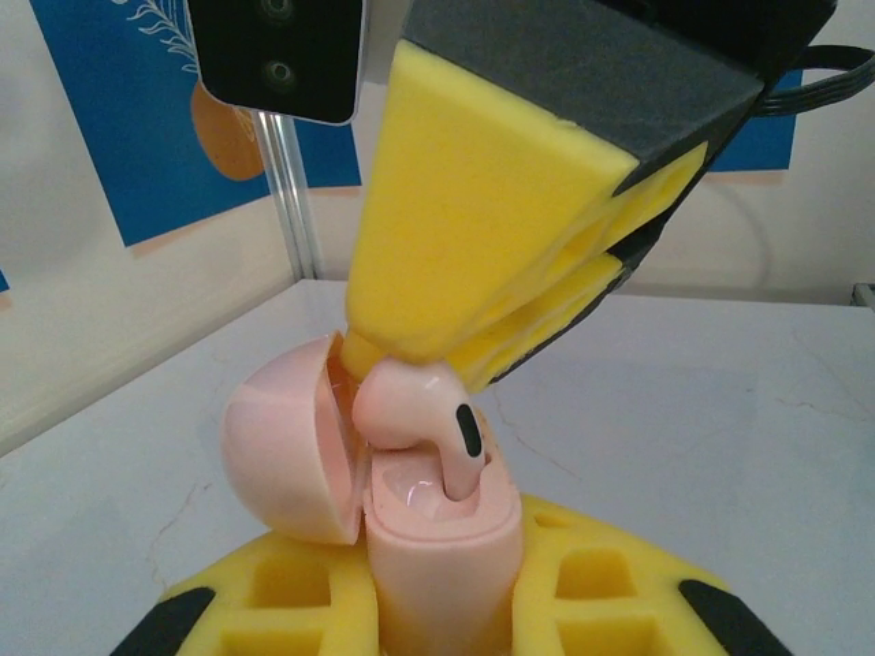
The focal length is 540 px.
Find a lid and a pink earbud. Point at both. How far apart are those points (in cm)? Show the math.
Lid: pixel (293, 450), depth ≈ 6.6 cm
Pink earbud: pixel (408, 406), depth ≈ 7.1 cm
Gap in the image plane ≈ 1.5 cm
Depth gap = 7.1 - 6.6 = 0.5 cm
Total distance = √(gap in the image plane² + depth gap²) = √(1.5² + 0.5²) = 1.6 cm
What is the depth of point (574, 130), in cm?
6.5
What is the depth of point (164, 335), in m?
0.65
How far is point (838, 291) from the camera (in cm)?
58.4
